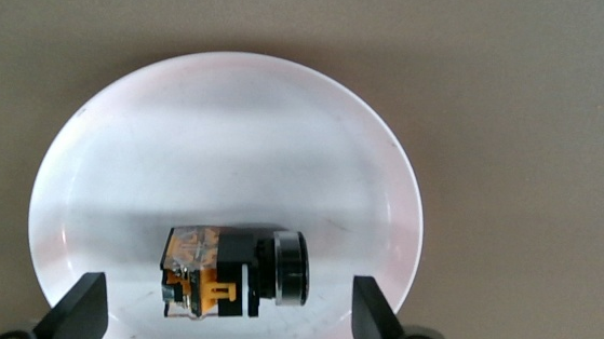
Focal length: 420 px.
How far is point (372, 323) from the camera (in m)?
0.12
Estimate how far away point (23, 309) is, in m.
0.22
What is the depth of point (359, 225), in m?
0.21
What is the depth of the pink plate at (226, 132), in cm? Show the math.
Real size ≈ 18.1 cm
Edges: (28, 221), (423, 221)
Apparent size = 423 - 28 = 395 px
Depth = focal length · real size / apparent size = 420 · 18.1 / 395 = 19.2 cm
